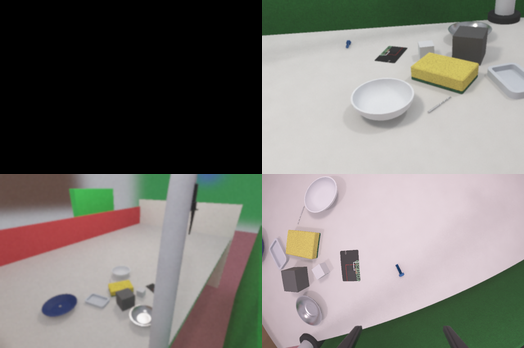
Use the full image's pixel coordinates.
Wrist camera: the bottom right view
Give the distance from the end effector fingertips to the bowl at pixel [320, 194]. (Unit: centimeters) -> 41.8
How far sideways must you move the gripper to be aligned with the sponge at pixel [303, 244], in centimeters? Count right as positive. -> -27.8
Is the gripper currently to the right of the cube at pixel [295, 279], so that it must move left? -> yes
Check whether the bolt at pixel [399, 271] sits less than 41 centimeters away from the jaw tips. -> yes
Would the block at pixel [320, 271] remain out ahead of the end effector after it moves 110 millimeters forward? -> yes
